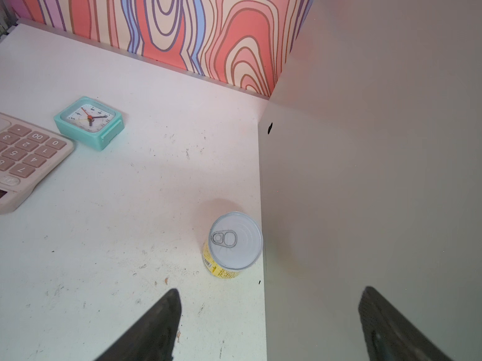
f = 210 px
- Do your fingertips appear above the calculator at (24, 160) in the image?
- No.
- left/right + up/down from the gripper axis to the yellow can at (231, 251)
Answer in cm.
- You'd move 4.7 cm left and 10.7 cm down.
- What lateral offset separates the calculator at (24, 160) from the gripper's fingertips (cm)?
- 30.7 cm left or so.
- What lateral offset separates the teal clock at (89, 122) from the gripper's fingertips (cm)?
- 26.7 cm left or so.
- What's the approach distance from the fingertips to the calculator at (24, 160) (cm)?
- 18.9 cm or so.
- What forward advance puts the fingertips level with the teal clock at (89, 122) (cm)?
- That'd be 25.8 cm.
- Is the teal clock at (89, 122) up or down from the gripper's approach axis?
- Move up.
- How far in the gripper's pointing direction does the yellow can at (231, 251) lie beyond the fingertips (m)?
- 0.143 m ahead.
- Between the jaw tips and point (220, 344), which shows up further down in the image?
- In the image, point (220, 344) appears further down.
